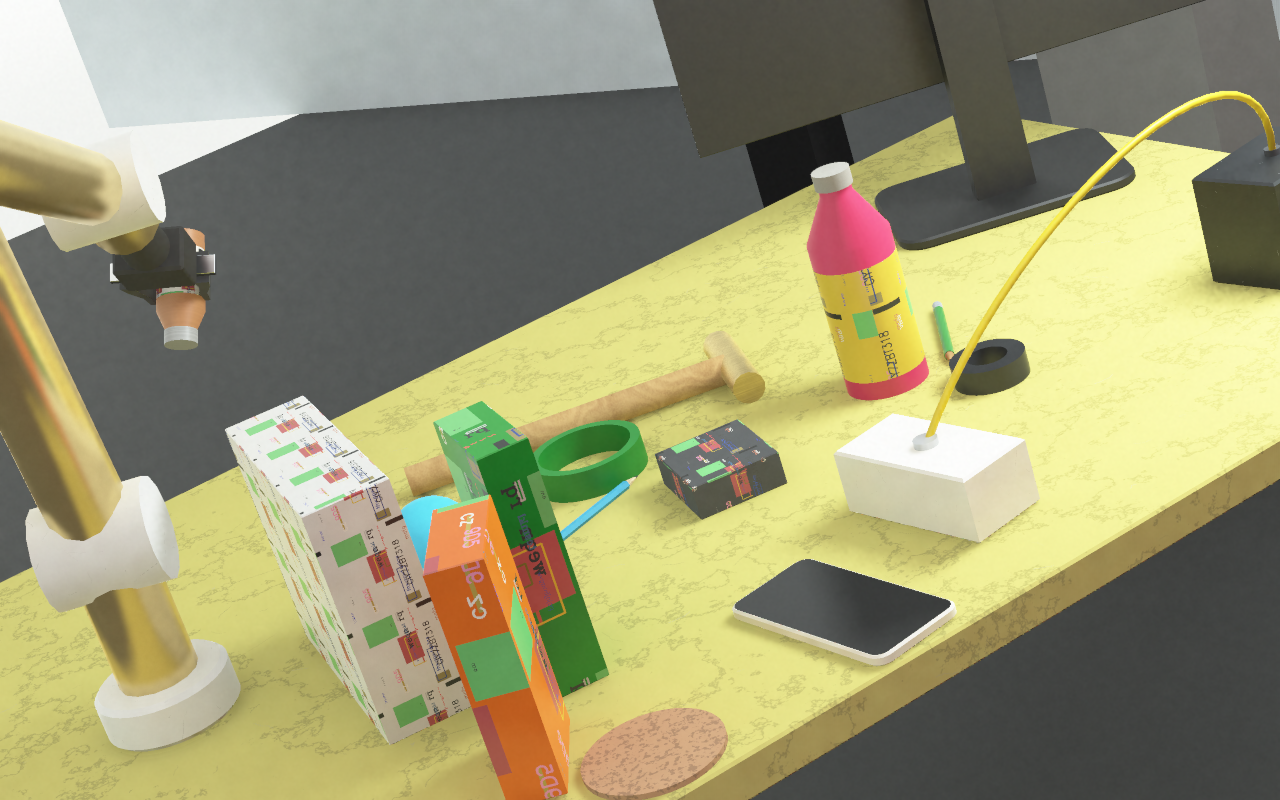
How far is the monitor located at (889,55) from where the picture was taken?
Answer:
215 cm or so.
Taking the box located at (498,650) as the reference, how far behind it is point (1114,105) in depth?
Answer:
185 cm farther.
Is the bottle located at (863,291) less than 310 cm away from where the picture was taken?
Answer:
yes
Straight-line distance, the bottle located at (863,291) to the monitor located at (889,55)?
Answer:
That's roughly 39 cm.
